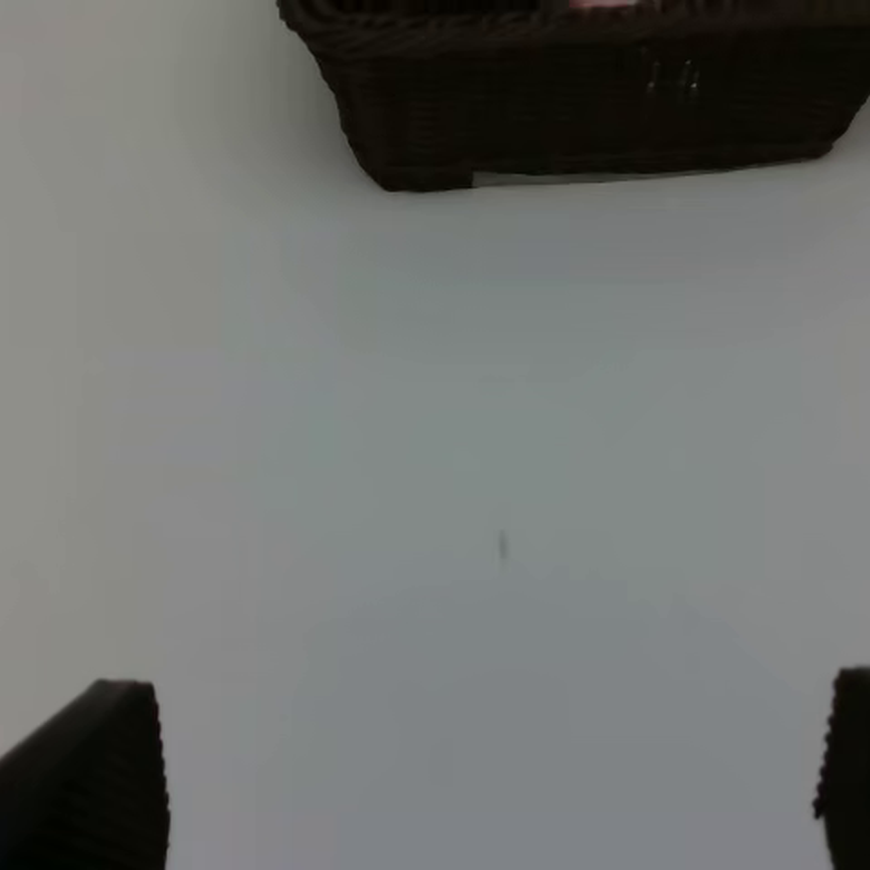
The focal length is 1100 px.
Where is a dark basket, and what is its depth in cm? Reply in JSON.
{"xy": [455, 89], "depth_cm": 47.5}
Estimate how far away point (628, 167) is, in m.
0.535
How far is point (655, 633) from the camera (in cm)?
40.2
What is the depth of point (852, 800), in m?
0.115
